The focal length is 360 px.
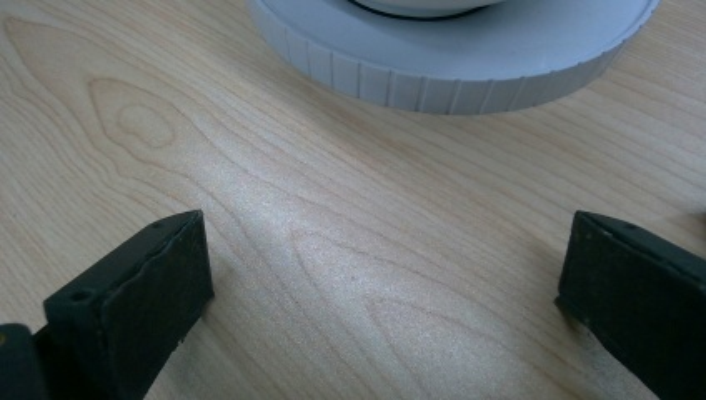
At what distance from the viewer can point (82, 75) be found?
0.430 ft

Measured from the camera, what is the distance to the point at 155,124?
0.395 ft

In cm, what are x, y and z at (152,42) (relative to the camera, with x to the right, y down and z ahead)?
(-7.7, -6.1, 13.9)

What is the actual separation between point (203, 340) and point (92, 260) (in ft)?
0.133

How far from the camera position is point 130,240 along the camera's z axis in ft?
0.226

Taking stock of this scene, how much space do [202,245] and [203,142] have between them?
49 mm

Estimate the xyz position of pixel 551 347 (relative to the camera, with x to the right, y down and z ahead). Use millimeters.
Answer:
(49, 36, 88)

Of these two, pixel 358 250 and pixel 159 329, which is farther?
pixel 358 250

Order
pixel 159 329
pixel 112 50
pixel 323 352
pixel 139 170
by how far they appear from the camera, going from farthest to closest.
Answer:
pixel 112 50 > pixel 139 170 > pixel 323 352 > pixel 159 329

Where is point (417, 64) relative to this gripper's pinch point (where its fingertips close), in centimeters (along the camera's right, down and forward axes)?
(1.1, -4.9, 0.1)

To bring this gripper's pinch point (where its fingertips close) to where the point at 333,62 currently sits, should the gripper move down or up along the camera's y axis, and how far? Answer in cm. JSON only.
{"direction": "up", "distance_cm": 5.1}

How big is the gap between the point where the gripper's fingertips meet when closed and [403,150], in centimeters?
2.3

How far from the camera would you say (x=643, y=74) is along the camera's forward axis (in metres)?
0.129

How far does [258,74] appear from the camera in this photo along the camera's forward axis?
13.1 centimetres

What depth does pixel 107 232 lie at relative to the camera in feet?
0.337

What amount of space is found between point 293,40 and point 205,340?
0.316 ft

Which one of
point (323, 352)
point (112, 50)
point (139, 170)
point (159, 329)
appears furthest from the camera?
point (112, 50)

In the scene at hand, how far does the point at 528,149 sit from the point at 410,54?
0.159ft

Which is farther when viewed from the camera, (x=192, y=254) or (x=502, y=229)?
(x=502, y=229)

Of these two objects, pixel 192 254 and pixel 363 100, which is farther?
pixel 363 100

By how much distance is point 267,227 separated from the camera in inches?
4.06

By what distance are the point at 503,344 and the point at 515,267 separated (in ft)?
0.067

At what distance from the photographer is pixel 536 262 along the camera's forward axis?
9.8cm

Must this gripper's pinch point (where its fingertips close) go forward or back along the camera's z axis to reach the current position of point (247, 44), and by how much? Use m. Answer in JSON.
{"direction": "forward", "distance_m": 0.026}

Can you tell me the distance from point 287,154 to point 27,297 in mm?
79

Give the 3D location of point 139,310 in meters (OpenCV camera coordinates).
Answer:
(-0.036, 0.019, 0.061)

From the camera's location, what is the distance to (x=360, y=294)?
0.310 ft
